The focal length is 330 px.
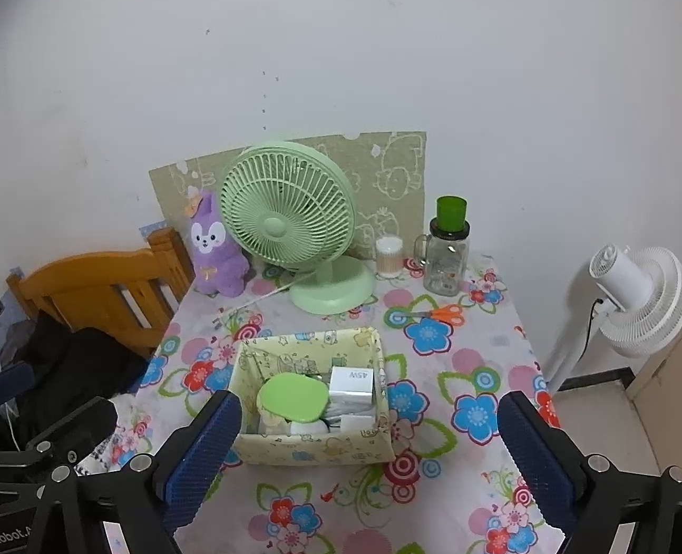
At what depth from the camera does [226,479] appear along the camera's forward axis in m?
0.36

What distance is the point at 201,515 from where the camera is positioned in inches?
12.63

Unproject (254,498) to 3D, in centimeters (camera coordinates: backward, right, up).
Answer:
(-34.1, -12.0, -28.4)

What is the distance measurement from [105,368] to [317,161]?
934 mm

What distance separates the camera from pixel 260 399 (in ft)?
1.39

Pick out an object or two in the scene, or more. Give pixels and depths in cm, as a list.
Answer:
- charger (351, 383): 40.2 cm
- case (292, 397): 40.4 cm

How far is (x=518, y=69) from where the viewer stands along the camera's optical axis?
452 mm

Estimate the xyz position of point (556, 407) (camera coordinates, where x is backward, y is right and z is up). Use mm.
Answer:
(-1047, 889, -530)

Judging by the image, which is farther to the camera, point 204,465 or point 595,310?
point 595,310

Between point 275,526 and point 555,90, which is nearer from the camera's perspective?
point 275,526

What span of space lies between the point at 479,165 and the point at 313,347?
0.47m

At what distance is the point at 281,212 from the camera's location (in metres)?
0.43

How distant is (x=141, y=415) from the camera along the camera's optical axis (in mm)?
457

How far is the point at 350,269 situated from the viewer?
2.197 ft

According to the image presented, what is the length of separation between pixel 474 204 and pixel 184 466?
69.0cm

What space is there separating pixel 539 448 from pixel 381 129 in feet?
1.94

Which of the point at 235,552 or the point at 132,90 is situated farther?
the point at 132,90

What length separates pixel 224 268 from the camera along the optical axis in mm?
647
